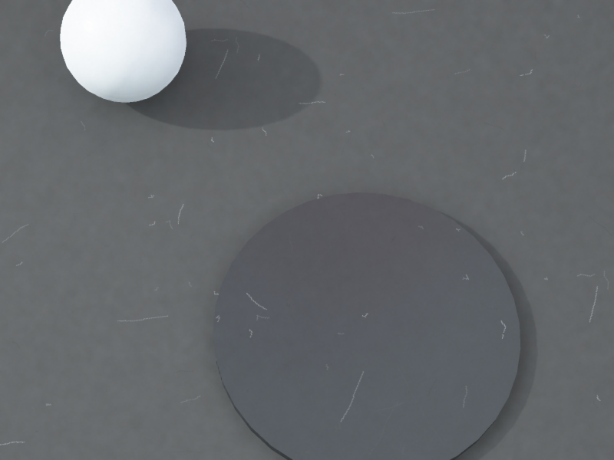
Pixel column 93, row 367 has a depth from the camera of 355 mm.
In camera coordinates, the ball @ column 123, row 46 has a depth of 366 mm.
The ball @ column 123, row 46 and pixel column 507, row 367 are 162 mm apart.
Pixel column 371, row 198 appears at a camera distance of 381 mm.
The direct distance between pixel column 371, row 422 and pixel column 371, row 198 works out to 78 mm.
Going straight from pixel column 467, row 247 to pixel column 77, row 363 covers 133 mm.
Pixel column 371, row 422 has a depth from the camera of 346 mm.
